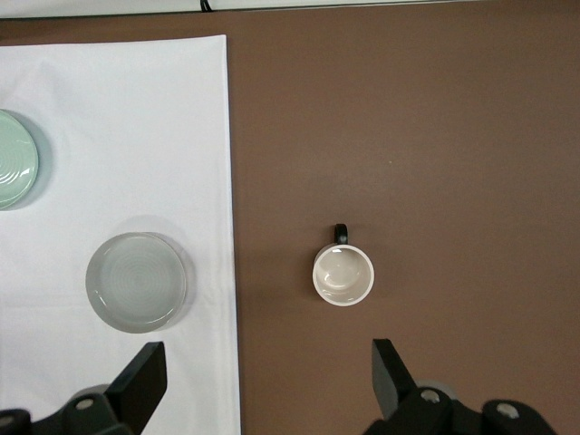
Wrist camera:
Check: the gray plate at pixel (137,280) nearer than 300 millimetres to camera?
no
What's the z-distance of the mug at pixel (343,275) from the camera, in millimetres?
I'd say 625 millimetres.
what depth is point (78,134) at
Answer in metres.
Somewhere near 0.642 metres.
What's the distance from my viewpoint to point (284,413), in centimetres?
It's about 64.1 centimetres away.
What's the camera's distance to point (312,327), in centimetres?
Somewhere near 63.5 centimetres.
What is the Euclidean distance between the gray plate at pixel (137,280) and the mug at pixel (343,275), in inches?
roughly 14.8 inches
